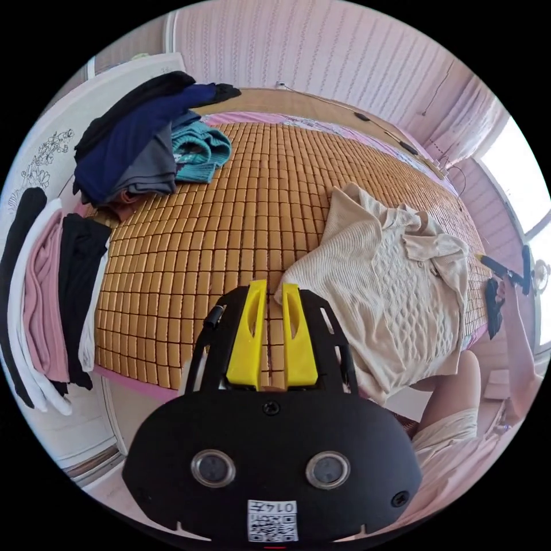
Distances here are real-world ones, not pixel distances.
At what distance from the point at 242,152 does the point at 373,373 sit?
2.272ft

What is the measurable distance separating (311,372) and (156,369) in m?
0.326

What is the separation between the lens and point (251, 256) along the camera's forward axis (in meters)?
0.313

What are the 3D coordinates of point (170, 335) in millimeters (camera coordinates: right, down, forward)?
(-200, 102, 254)

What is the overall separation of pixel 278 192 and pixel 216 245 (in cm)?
21.0

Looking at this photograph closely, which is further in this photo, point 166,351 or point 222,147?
point 222,147

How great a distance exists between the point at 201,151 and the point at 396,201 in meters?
0.656

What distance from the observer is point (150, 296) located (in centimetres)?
26.8

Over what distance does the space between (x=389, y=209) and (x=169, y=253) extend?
0.592 m

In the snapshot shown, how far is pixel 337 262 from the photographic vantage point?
0.323 meters

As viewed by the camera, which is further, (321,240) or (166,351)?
(321,240)

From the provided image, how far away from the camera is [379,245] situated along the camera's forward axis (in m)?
0.343

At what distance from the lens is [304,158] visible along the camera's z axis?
0.441 metres

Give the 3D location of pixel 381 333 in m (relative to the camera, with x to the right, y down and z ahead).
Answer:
(0.218, 0.110, 0.288)

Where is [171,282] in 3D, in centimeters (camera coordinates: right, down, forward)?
(-21.0, 0.3, 28.3)

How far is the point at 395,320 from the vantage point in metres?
0.300

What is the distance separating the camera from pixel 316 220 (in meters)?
0.363

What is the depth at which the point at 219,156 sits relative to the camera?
37.8 centimetres

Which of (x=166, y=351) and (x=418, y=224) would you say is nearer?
(x=166, y=351)

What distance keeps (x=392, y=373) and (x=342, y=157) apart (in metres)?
0.706

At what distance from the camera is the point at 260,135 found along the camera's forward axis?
470 mm
